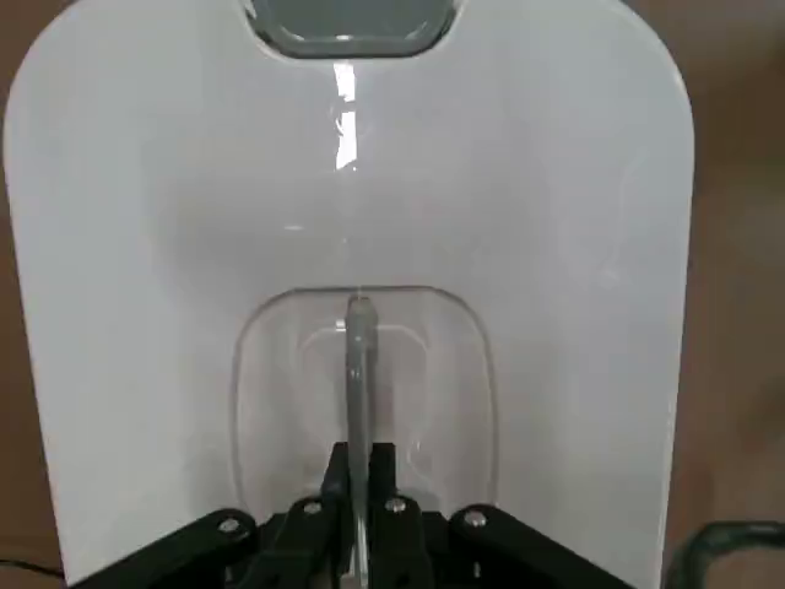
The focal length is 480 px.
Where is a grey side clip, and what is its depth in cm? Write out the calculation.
Position in the image: (353, 23)
Endpoints: (253, 30), (448, 30)
Span in the image = 448 − 253 = 195 px
True span ≈ 6.0 cm
Distance = focal length × true span ÷ span in the image = 480 × 6.0 ÷ 195 = 14.8 cm
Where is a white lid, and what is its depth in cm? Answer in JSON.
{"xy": [564, 244], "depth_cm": 16.0}
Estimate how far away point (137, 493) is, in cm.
17.1
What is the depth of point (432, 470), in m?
0.18
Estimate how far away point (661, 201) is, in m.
0.16
